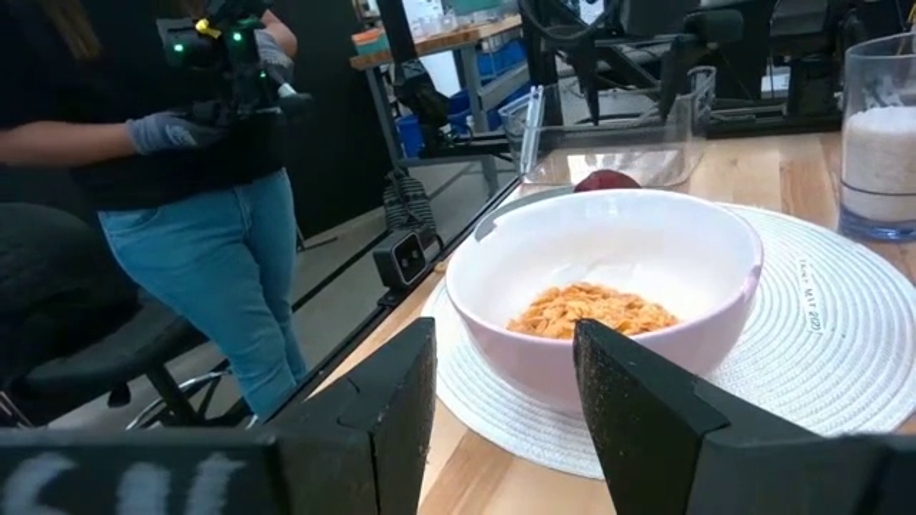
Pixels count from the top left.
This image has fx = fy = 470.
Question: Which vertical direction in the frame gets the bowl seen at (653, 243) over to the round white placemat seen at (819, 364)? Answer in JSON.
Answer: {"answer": "down"}

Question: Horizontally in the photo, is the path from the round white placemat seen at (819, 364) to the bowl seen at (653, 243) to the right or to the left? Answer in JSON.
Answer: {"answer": "left"}

